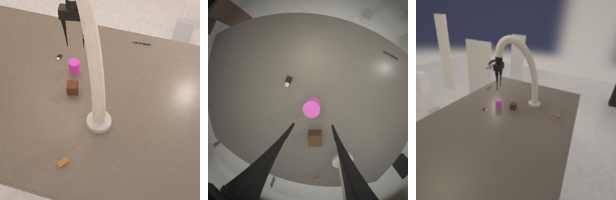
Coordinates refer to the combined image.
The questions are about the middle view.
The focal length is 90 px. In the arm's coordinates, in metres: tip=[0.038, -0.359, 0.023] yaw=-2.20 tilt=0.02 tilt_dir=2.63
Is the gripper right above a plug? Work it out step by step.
Plug: pixel (288, 81)
Where the gripper would land: (315, 109)
Gap right in the picture ~ -0.085 m
Gap up in the picture ~ 0.067 m
Picture right, in the arm's axes = (cos(yaw), sin(yaw)) = (cos(-2.20), sin(-2.20)) = (-0.589, -0.808)
Picture up, in the arm's axes = (-sin(yaw), cos(yaw)) = (0.808, -0.589)
Move = gap right * picture right + gap up * picture up = -0.085 * (-0.589, -0.808) + 0.067 * (0.808, -0.589) = (0.104, 0.029) m
Target = tip + move = (0.038, -0.359) + (0.104, 0.029) = (0.142, -0.330) m
Distance to move = sqrt(0.104**2 + 0.029**2) = 0.108 m
Lined up (within 0.02 m)? 0.108 >= 0.02, so no
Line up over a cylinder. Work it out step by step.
Cylinder: pixel (311, 107)
Where the gripper would land: (315, 109)
Gap right in the picture ~ -0.009 m
Gap up in the picture ~ 0.004 m
Picture right, in the arm's axes = (cos(yaw), sin(yaw)) = (cos(-2.20), sin(-2.20)) = (-0.589, -0.808)
Picture up, in the arm's axes = (-sin(yaw), cos(yaw)) = (0.808, -0.589)
Move = gap right * picture right + gap up * picture up = -0.009 * (-0.589, -0.808) + 0.004 * (0.808, -0.589) = (0.009, 0.005) m
Target = tip + move = (0.038, -0.359) + (0.009, 0.005) = (0.047, -0.354) m
Distance to move = sqrt(0.009**2 + 0.005**2) = 0.010 m
Lined up before the move (within 0.02 m)? 0.010 < 0.02, so yes
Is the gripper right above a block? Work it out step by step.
Block: pixel (315, 138)
Where the gripper would land: (315, 109)
Gap right in the picture ~ -0.002 m
Gap up in the picture ~ -0.092 m
Picture right, in the arm's axes = (cos(yaw), sin(yaw)) = (cos(-2.20), sin(-2.20)) = (-0.589, -0.808)
Picture up, in the arm's axes = (-sin(yaw), cos(yaw)) = (0.808, -0.589)
Move = gap right * picture right + gap up * picture up = -0.002 * (-0.589, -0.808) + (-0.092) * (0.808, -0.589) = (-0.073, 0.056) m
Target = tip + move = (0.038, -0.359) + (-0.073, 0.056) = (-0.035, -0.303) m
Distance to move = sqrt((-0.073)**2 + 0.056**2) = 0.092 m
Lined up (within 0.02 m)? 0.092 >= 0.02, so no
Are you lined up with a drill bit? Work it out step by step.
Drill bit: pixel (391, 55)
Where the gripper would land: (315, 109)
Gap right in the picture ~ 0.265 m
Gap up in the picture ~ 0.187 m
Picture right, in the arm's axes = (cos(yaw), sin(yaw)) = (cos(-2.20), sin(-2.20)) = (-0.589, -0.808)
Picture up, in the arm's axes = (-sin(yaw), cos(yaw)) = (0.808, -0.589)
Move = gap right * picture right + gap up * picture up = 0.265 * (-0.589, -0.808) + 0.187 * (0.808, -0.589) = (-0.005, -0.324) m
Target = tip + move = (0.038, -0.359) + (-0.005, -0.324) = (0.033, -0.683) m
Distance to move = sqrt((-0.005)**2 + (-0.324)**2) = 0.324 m
Lined up (within 0.02 m)? 0.324 >= 0.02, so no
